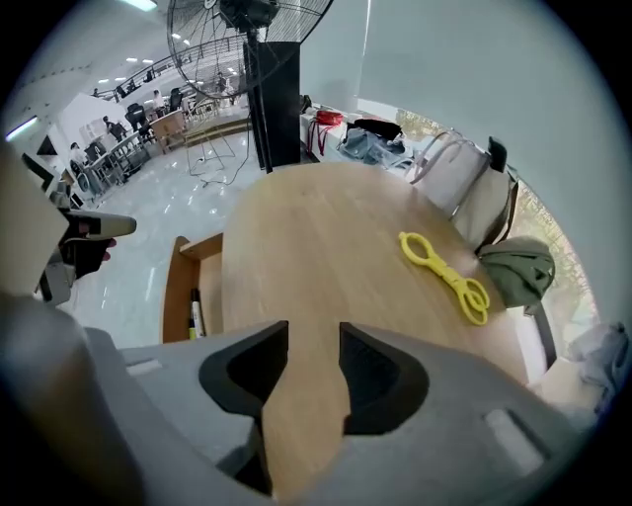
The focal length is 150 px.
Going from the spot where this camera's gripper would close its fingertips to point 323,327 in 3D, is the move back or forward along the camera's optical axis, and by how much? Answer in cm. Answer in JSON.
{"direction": "forward", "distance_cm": 6.2}

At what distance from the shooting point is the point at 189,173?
1.325 meters

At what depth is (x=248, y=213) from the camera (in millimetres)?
283

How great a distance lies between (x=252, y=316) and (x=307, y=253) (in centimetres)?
12.0

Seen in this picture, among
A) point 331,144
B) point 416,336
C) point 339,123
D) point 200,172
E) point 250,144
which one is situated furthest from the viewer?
point 250,144

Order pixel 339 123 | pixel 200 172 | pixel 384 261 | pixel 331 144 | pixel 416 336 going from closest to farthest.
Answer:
pixel 416 336
pixel 384 261
pixel 331 144
pixel 339 123
pixel 200 172

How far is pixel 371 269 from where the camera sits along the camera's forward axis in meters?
0.215

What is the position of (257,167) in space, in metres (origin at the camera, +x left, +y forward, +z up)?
(0.523, 1.291, 0.784)

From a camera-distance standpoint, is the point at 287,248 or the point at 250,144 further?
the point at 250,144

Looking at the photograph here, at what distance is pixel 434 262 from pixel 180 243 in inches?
22.16

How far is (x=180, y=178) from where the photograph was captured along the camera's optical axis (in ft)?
4.186

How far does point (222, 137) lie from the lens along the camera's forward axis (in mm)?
2013

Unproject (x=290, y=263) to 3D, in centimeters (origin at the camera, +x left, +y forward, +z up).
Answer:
(3.1, 22.1, -2.2)

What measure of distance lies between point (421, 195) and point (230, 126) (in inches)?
130.99

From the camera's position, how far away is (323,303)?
186mm

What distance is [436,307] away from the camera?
176 millimetres

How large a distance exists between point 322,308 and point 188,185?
174.9 cm

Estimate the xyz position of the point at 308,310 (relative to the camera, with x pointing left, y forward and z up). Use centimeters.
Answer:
(0.4, 18.1, -7.9)

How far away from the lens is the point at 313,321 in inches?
6.82

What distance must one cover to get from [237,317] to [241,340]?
0.122 m

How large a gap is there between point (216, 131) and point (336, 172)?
3.091m

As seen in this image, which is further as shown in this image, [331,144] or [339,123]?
[339,123]

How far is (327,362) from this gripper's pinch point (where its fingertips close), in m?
0.089

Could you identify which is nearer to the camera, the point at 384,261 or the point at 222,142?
the point at 384,261

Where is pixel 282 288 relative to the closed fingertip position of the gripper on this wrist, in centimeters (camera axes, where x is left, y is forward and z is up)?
(3.2, 9.1, -0.1)

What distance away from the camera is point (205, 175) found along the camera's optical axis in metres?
1.260

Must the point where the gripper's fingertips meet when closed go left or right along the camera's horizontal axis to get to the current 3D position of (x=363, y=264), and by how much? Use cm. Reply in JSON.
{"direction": "right", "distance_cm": 8.7}
